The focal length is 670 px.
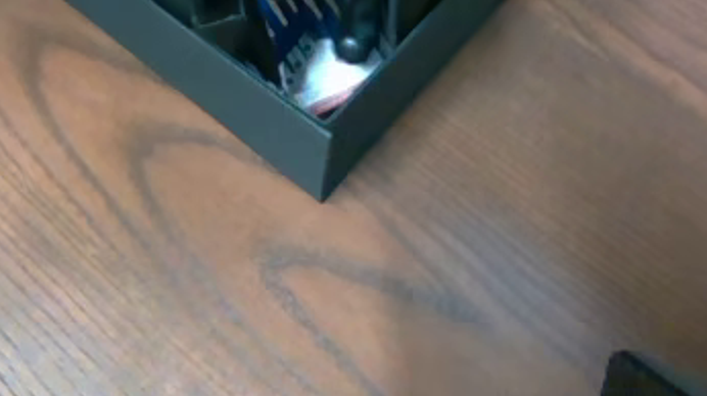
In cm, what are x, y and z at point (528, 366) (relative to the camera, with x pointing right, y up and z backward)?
(8.2, -8.0, -33.1)

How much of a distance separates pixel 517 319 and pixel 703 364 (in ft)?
0.29

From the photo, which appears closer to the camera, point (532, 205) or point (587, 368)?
point (587, 368)

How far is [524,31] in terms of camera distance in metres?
0.41

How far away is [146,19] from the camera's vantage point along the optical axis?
0.31 meters

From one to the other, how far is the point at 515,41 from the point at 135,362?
0.918 ft

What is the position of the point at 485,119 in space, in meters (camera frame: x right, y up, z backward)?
(0.073, 0.045, -0.381)

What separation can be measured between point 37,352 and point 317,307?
0.14 metres

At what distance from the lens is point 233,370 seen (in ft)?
1.02

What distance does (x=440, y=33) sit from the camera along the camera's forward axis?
1.097 ft

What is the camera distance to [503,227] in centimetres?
35.7

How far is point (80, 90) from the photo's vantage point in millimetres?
356

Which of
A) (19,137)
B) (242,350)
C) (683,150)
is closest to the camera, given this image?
(242,350)

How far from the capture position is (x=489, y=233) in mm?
355

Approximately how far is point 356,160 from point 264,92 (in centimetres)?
8.2

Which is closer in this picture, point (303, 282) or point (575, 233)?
point (303, 282)

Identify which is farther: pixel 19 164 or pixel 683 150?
pixel 683 150

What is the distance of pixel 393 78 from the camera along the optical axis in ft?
1.03

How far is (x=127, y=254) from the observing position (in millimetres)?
326

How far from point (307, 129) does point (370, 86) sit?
33mm

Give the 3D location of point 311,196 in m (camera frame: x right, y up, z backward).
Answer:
(-0.023, 0.001, -0.348)

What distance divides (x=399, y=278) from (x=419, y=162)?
0.218ft

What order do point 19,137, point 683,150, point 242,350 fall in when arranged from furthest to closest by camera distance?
1. point 683,150
2. point 19,137
3. point 242,350
